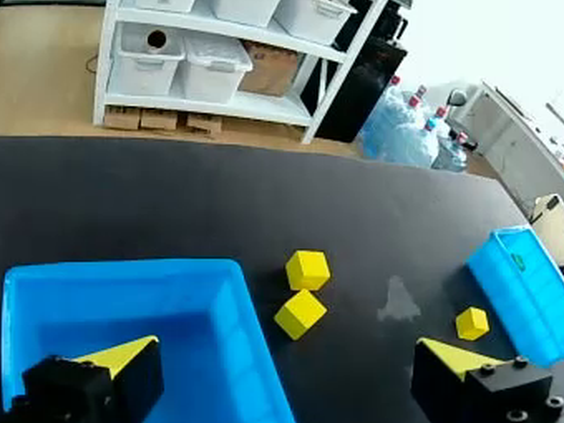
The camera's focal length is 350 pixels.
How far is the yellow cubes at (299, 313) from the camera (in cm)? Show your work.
Physical size ≈ 4.1 cm
Edges: (284, 329), (315, 298)
Size in pixels = √((315 - 284)² + (329 - 298)²) = 44 px
Depth = focal length × physical size / size in pixels = 350 × 4.1 / 44 = 32.6 cm
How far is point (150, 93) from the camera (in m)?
1.386
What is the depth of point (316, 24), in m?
1.383
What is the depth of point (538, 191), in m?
2.555
